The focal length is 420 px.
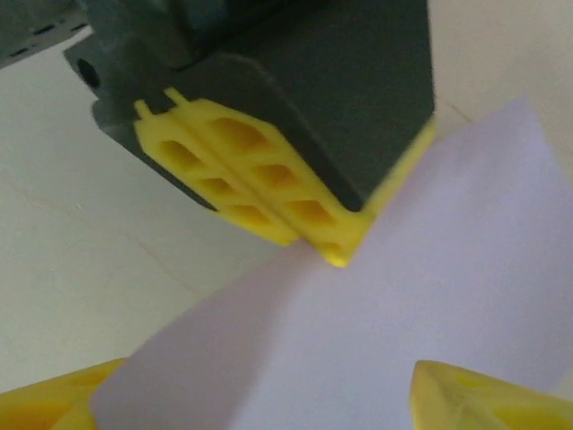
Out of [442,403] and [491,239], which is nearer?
[442,403]

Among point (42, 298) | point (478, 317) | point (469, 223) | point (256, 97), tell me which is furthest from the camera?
point (469, 223)

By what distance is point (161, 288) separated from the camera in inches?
5.38

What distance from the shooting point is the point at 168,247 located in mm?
144

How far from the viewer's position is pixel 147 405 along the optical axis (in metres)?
0.092

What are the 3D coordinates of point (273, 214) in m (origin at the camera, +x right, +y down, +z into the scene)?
(-0.003, 0.000, 0.098)

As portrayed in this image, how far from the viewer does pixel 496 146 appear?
0.681 ft

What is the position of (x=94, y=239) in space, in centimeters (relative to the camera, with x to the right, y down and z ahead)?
(-6.4, 0.8, 13.9)

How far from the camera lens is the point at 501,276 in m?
0.172

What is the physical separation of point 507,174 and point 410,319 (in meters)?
0.094

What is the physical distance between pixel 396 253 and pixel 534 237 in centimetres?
7.0

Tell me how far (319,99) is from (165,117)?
31 mm

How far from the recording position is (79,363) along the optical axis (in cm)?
12.1

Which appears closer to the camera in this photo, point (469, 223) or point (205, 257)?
point (205, 257)

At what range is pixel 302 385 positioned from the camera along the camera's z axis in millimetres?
133

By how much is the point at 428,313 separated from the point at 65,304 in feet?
0.409

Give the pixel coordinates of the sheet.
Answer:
(417, 294)

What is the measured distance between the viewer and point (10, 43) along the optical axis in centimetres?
8.1
